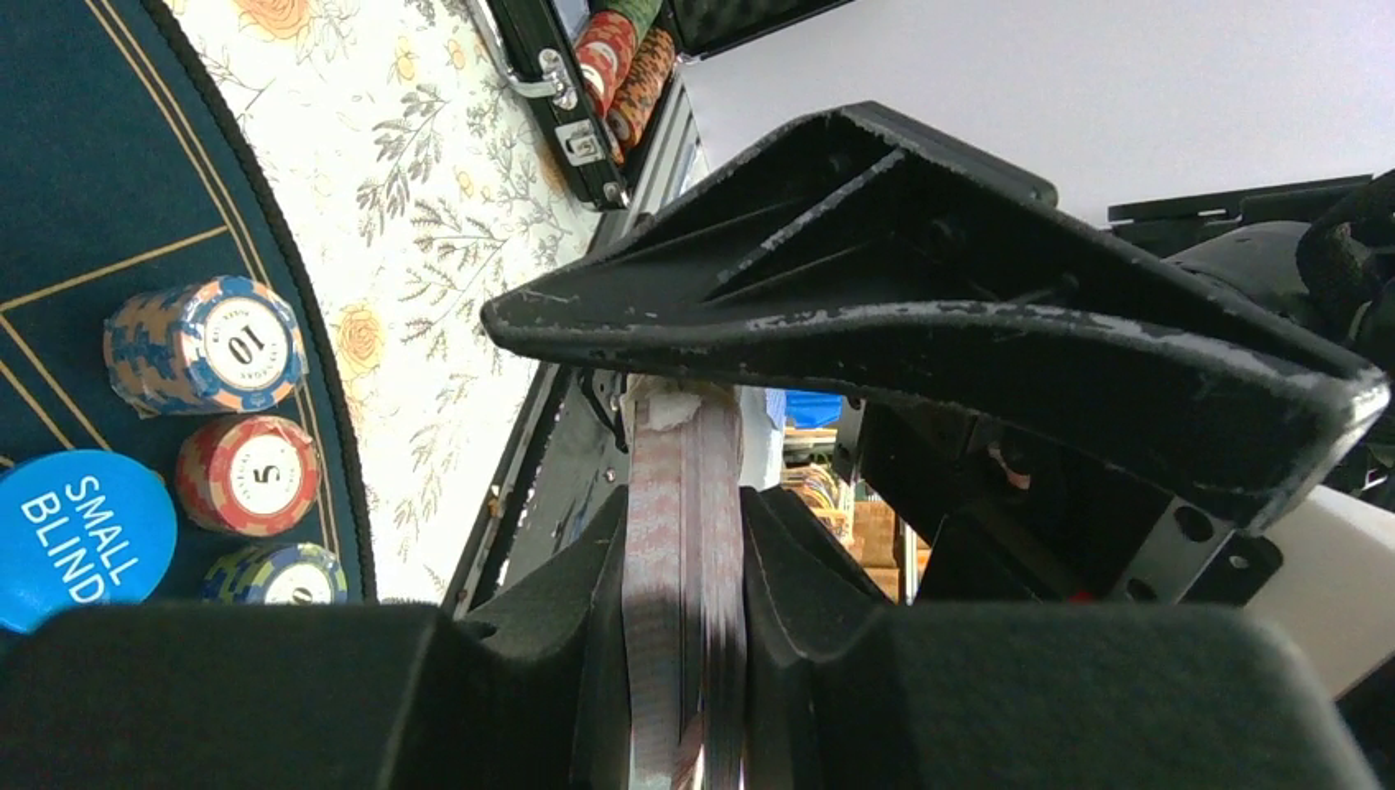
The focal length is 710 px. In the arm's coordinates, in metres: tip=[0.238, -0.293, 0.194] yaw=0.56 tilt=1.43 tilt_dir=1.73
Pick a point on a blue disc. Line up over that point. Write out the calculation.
Blue disc: at (84, 501)
Spot straight below the gripper: (134, 517)
Gap right in the picture ≈ -0.013 m
Gap up in the picture ≈ 0.004 m
Picture right, in the arm's axes = (cos(yaw), sin(yaw)) = (cos(0.56), sin(0.56)) = (0.847, 0.531)
Picture up, in the arm's axes = (-sin(yaw), cos(yaw)) = (-0.531, 0.847)
Move = gap right · picture right + gap up · picture up = -0.013 · (0.847, 0.531) + 0.004 · (-0.531, 0.847) = (-0.013, -0.004) m
New position = tip + move = (0.238, -0.293) + (-0.013, -0.004) = (0.225, -0.297) m
Distance to move = √((-0.013)² + (-0.004)²) = 0.014 m
Lined up before moving (within 0.02 m)? 0.014 < 0.02, so yes
